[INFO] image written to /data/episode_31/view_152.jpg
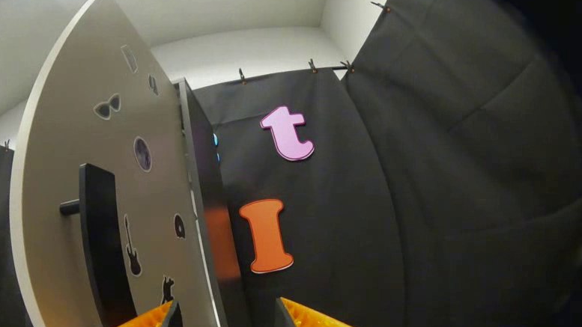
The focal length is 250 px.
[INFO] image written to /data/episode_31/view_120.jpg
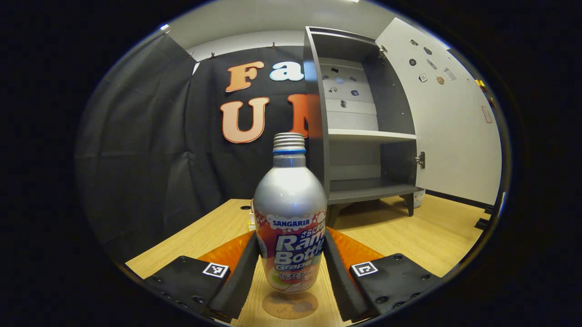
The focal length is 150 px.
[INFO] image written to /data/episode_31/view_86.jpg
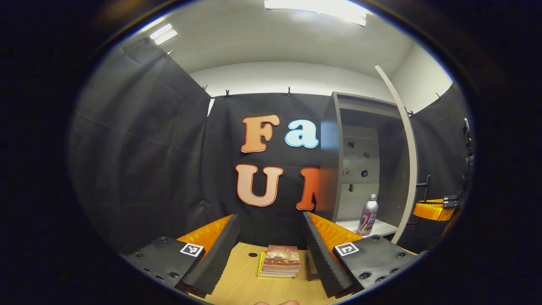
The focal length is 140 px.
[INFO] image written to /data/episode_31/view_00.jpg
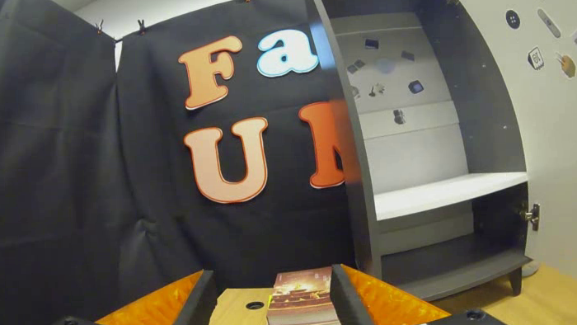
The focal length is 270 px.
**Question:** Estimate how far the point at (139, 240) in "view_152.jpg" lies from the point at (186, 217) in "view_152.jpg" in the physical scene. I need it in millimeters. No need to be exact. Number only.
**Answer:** 163

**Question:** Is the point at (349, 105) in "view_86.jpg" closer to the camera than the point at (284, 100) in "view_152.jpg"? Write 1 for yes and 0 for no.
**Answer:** 1

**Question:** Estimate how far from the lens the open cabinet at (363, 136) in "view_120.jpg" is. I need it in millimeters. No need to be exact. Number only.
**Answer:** 400

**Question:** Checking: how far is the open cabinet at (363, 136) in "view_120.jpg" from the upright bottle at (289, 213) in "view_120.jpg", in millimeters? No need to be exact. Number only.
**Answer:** 406

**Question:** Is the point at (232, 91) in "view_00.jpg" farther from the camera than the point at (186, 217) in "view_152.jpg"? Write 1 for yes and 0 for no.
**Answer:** 1

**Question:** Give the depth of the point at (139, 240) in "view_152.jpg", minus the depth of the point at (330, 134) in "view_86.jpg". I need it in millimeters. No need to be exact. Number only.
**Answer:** -363

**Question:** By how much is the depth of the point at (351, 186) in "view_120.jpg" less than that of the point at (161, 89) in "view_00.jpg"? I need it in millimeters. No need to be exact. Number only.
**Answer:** 438

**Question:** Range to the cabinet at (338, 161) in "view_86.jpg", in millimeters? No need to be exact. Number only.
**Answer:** 396

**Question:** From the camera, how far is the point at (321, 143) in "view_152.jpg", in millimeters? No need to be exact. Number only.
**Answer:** 908

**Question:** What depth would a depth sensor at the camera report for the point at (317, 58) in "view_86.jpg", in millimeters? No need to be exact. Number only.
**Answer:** 1615

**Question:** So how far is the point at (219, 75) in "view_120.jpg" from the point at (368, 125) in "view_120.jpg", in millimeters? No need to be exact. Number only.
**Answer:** 1064

